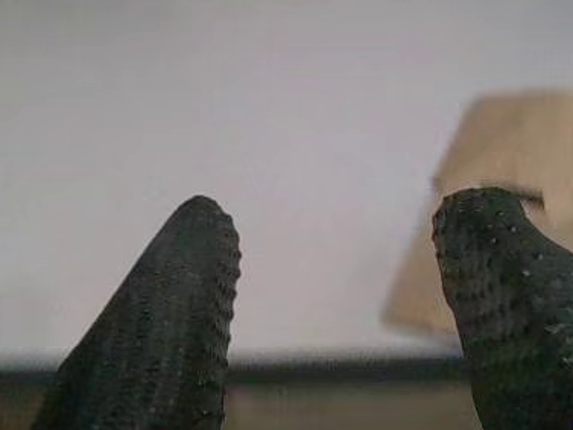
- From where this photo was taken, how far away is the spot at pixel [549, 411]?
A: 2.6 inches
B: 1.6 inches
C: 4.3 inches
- A
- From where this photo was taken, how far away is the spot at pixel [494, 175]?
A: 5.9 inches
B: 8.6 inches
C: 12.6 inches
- B
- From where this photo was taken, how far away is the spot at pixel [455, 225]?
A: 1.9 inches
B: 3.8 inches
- B
